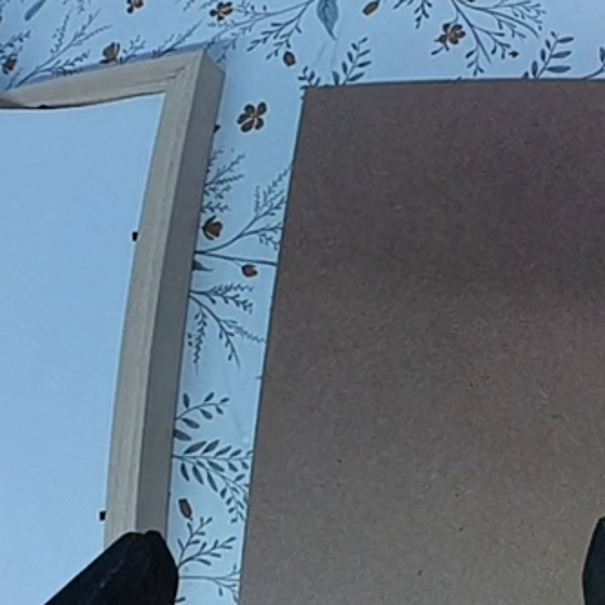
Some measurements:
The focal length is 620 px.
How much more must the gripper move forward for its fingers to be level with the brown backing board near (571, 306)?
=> 143 mm
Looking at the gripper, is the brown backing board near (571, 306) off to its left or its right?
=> right
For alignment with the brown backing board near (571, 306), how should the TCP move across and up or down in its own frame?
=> 81 mm right and 34 mm down
